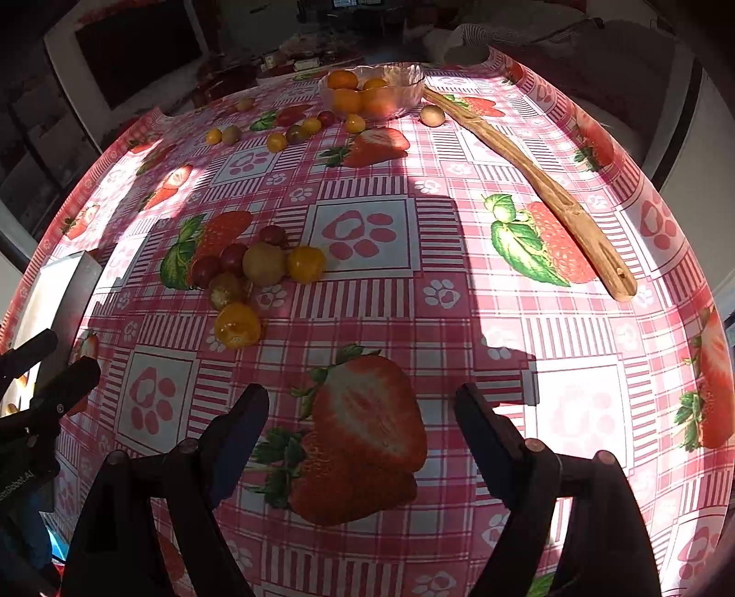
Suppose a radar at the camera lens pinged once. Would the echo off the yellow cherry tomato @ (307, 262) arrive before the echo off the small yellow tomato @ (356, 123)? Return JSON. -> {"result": "yes"}
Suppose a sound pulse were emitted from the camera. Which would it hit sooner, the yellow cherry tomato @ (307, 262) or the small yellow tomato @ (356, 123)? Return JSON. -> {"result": "the yellow cherry tomato"}
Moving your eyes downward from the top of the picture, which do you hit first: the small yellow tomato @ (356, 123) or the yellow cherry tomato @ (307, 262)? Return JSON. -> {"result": "the small yellow tomato"}
